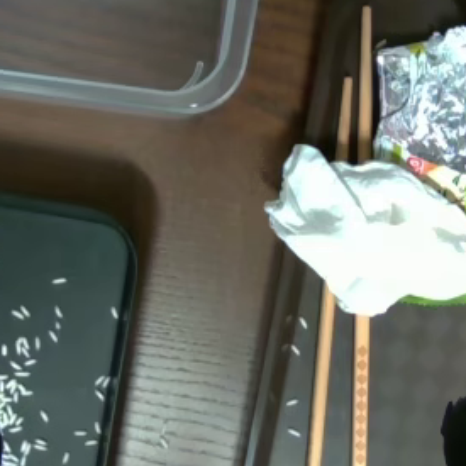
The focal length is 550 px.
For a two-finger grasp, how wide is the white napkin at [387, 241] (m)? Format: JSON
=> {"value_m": 0.062}
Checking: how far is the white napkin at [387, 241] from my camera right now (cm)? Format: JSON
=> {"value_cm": 24.5}
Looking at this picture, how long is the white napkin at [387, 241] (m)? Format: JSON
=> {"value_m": 0.098}
